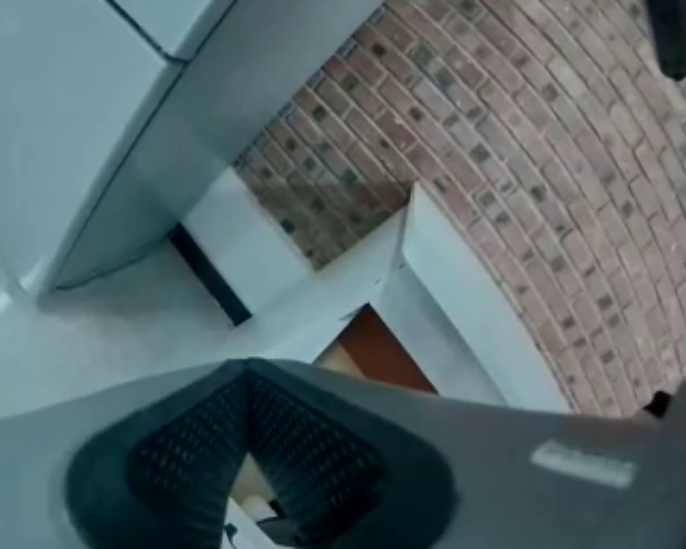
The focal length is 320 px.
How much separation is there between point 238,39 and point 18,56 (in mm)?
406

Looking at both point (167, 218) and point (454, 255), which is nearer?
point (454, 255)

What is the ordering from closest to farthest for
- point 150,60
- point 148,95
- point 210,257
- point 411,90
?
point 150,60
point 148,95
point 411,90
point 210,257

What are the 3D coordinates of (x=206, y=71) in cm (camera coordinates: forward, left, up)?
(35.0, 17.2, 27.3)

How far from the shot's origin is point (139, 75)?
27.4 cm

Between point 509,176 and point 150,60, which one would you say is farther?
point 509,176

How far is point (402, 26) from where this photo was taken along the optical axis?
0.70 m

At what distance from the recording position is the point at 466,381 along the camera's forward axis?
15.48 inches

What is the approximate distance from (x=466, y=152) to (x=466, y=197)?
0.377ft

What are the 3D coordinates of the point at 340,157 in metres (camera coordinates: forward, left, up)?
(0.872, -0.004, 0.322)

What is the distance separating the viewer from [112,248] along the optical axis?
65.5 cm

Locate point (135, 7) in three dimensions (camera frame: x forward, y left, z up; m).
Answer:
(0.235, 0.219, 0.305)

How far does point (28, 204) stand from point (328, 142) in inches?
29.57

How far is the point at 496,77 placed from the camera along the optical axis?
724 millimetres

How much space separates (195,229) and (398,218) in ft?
2.21

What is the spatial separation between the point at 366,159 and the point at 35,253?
830 millimetres

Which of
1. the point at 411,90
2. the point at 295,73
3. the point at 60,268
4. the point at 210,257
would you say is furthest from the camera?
the point at 210,257

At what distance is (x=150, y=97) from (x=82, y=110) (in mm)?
126

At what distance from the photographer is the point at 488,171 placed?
2.690 ft

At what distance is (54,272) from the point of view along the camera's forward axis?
1.520ft

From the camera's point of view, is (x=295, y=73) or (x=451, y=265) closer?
(x=451, y=265)

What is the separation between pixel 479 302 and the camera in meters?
0.51

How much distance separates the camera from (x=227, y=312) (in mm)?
1074
